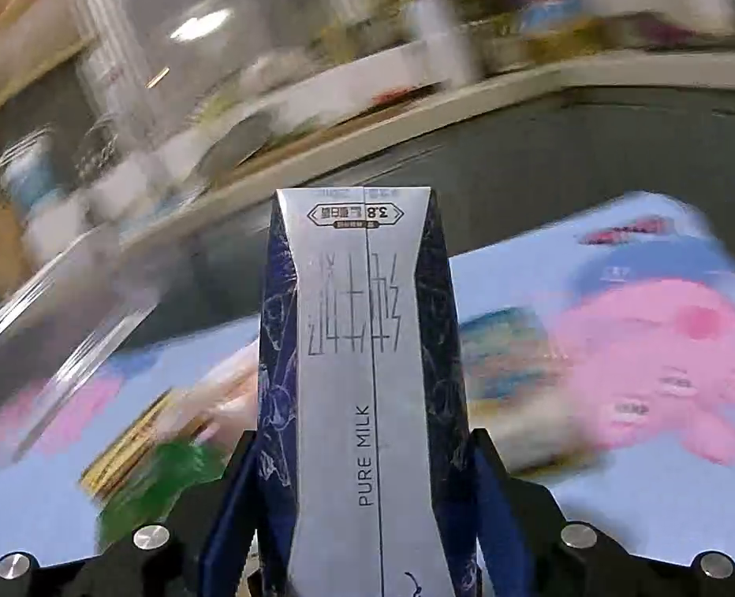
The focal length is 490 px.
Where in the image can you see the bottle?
(44, 339)

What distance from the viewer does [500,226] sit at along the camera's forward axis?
35.74 inches

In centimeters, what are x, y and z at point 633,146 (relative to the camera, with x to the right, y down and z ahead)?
(45.9, -27.0, 72.2)

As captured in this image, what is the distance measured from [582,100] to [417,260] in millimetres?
872

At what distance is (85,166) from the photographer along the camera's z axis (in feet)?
4.081

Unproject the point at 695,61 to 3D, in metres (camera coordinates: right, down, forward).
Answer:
(0.444, -0.330, 0.491)

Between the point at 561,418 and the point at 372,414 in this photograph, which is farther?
the point at 561,418

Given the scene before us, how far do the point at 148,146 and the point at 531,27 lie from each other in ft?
3.460

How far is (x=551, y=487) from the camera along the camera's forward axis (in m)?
0.222

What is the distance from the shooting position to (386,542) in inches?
3.82

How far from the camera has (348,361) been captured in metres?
0.116

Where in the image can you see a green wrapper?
[162,481]

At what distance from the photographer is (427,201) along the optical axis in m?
0.136

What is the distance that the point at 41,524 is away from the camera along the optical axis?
1.166ft

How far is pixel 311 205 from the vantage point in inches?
5.17

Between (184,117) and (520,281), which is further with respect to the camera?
(184,117)

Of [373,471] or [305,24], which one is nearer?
[373,471]

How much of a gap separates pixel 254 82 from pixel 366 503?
4.403 ft

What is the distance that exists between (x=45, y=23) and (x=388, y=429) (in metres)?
1.707
